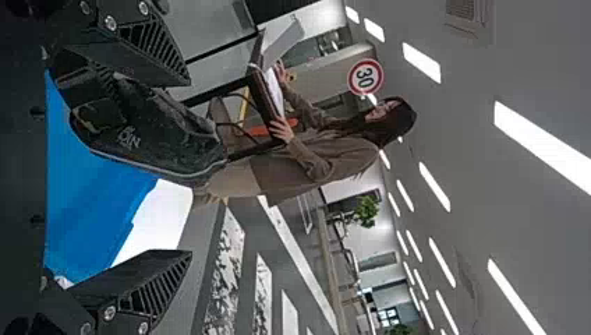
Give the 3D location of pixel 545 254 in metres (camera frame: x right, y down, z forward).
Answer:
(2.351, 0.845, 2.865)

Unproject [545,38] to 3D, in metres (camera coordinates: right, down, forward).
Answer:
(1.814, -0.943, 2.213)

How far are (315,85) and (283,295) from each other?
4076 mm

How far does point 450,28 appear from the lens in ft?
11.118

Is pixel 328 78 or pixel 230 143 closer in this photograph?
pixel 230 143

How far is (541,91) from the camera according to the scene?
2.378 m

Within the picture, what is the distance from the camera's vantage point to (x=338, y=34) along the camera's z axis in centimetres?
693.7

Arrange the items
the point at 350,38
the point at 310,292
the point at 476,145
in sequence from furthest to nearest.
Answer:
the point at 350,38 → the point at 310,292 → the point at 476,145

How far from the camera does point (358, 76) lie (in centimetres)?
404.0

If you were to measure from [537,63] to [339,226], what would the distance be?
6.788m

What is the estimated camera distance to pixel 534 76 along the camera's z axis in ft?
7.926

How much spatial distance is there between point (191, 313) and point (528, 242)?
3264mm

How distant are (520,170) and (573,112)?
91.3 centimetres

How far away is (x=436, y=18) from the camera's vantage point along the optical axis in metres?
3.668

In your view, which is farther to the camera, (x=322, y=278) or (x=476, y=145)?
(x=322, y=278)

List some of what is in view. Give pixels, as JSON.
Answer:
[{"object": "black packet", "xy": [156, 136]}]

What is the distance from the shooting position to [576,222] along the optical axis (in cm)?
239.0

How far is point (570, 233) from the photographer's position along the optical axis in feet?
8.137
